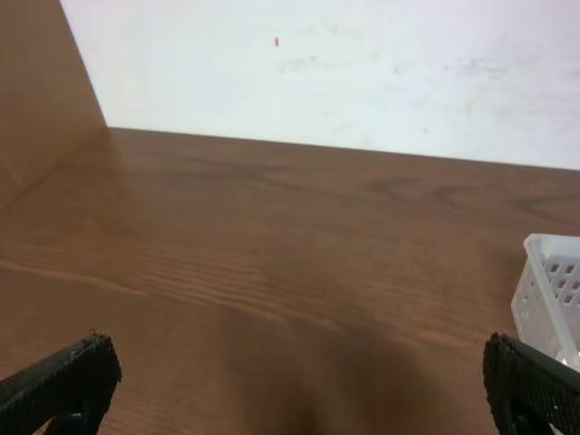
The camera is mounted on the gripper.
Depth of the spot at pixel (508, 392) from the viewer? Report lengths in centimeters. The camera is 8 centimeters from the spot at pixel (508, 392).
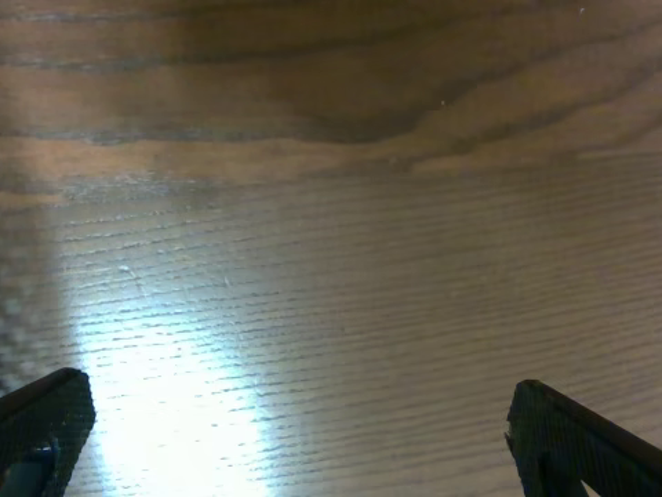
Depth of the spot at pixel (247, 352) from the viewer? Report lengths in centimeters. The camera is 19 centimeters from the spot at pixel (247, 352).
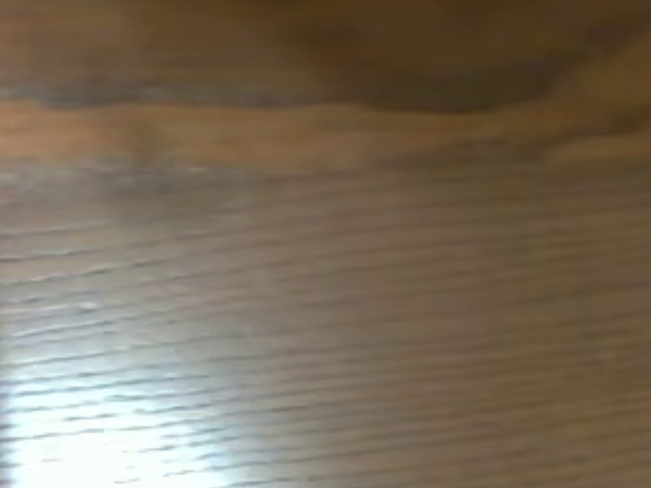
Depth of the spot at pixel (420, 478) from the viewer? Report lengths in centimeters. The camera is 20 centimeters from the spot at pixel (420, 478).
